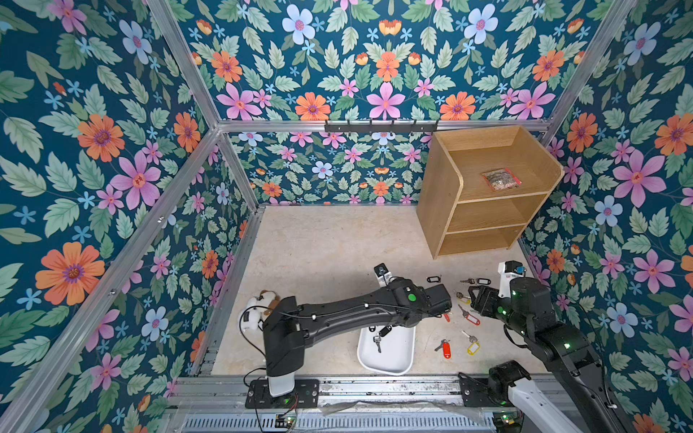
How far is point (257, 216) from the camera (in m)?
1.218
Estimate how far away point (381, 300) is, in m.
0.497
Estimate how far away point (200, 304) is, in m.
0.882
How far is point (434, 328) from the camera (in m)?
0.875
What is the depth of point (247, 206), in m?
1.232
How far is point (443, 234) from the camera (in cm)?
91.6
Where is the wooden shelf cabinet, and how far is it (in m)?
(475, 192), 0.818 m
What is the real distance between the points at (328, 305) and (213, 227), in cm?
72.7
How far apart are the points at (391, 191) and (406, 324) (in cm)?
77.1
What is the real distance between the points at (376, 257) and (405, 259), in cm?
11.8
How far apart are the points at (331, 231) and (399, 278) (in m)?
0.629
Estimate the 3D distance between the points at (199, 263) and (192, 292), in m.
0.097
